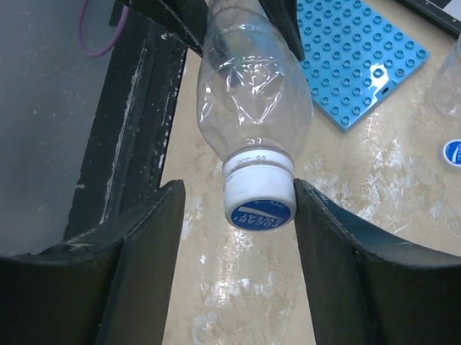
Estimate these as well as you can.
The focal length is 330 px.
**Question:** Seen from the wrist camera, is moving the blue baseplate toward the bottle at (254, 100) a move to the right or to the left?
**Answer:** Left.

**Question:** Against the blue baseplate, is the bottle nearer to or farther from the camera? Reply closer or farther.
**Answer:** Closer.

